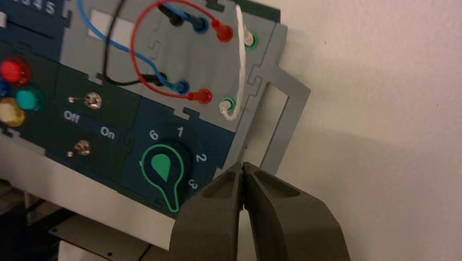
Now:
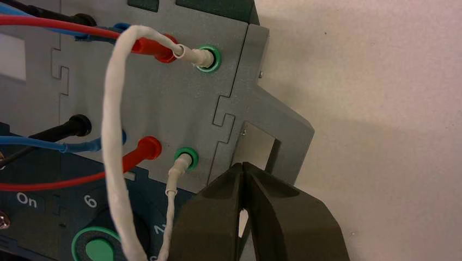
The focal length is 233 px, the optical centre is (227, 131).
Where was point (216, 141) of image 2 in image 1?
[248, 94]
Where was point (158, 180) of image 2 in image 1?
[205, 120]
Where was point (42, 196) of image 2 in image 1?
[119, 130]
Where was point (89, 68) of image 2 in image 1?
[174, 42]
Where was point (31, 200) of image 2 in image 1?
[110, 133]
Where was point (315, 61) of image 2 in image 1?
[317, 61]
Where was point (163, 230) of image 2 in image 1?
[203, 159]
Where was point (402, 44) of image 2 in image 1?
[377, 53]
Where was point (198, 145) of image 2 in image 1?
[236, 96]
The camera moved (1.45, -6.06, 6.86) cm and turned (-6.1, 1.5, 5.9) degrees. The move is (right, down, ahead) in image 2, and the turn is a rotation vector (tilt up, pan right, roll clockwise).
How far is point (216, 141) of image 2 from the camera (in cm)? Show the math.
In image 1: (248, 94)
Lens distortion: small
With the camera's turn undone = (248, 94) rotated by (6.1, -1.5, -5.9) degrees = (237, 66)
Disparity in y = 66 − 141 = -75 px
Pixels from centre = 66 − 131 = -65 px
Depth = (focal length × move down − pixels from centre × move ahead) / disparity = (233 × (-6.06) − (-65) × 6.86) / (-75) = (-1411.98 − (-445.9)) / (-75) = -966.08 / (-75) = 12.9 cm
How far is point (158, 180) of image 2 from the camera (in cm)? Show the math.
In image 1: (205, 120)
Lens distortion: small
With the camera's turn undone = (205, 120) rotated by (6.1, -1.5, -5.9) degrees = (196, 98)
Disparity in y = 98 − 180 = -82 px
Pixels from centre = 98 − 131 = -33 px
Depth = (focal length × move down − pixels from centre × move ahead) / disparity = (233 × (-6.06) − (-33) × 6.86) / (-82) = (-1411.98 − (-226.38)) / (-82) = -1185.6 / (-82) = 14.5 cm
